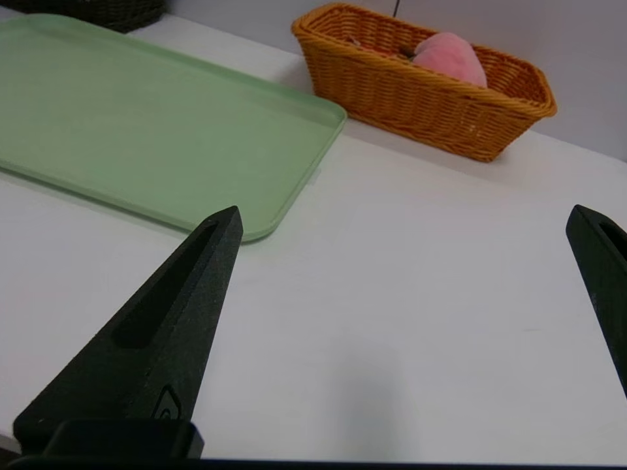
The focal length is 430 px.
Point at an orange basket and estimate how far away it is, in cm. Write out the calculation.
Location: (466, 118)
Opposite edges: (301, 46), (536, 121)
Size in the image = √((536 - 301)² + (121 - 46)²) = 247 px
True size ≈ 25.3 cm
Distance = focal length · true size / size in the image = 430 · 25.3 / 247 = 44.0 cm
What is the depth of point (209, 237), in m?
0.102
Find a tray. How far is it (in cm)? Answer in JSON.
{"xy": [158, 132], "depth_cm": 37.7}
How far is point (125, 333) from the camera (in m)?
0.076
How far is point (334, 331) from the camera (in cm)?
26.0
